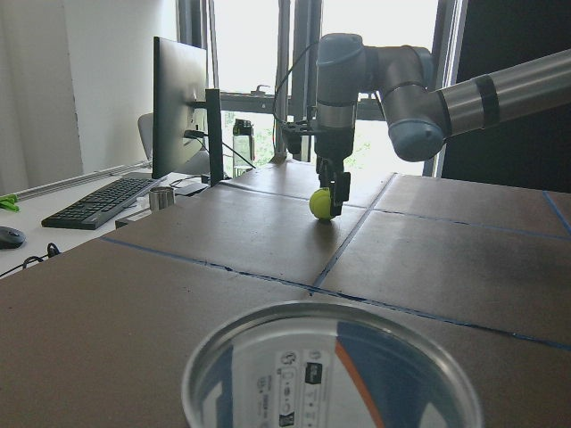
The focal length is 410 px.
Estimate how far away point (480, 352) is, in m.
0.458
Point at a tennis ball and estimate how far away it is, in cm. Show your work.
Location: (319, 201)
Opposite edges: (317, 190), (323, 219)
Size in pixels = sqrt((323 - 317)^2 + (219 - 190)^2) = 30 px
Real size ≈ 5.9 cm
Depth = focal length * real size / size in pixels = 410 * 5.9 / 30 = 80.6 cm
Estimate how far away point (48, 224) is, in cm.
103.0
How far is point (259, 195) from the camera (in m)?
1.010
